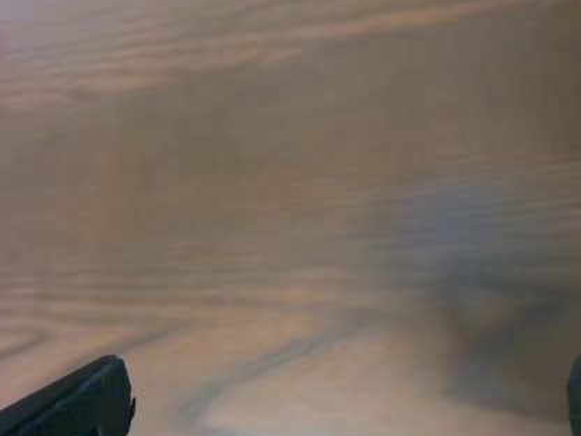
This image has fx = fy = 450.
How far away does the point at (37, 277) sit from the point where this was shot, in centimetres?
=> 30.8 cm.
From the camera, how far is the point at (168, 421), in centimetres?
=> 23.7 cm.
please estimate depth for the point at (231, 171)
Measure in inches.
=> 11.3 in.
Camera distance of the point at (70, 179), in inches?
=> 13.2 in.
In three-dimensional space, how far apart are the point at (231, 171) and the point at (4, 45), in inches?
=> 11.5 in.
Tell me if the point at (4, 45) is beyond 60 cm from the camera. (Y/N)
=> N.
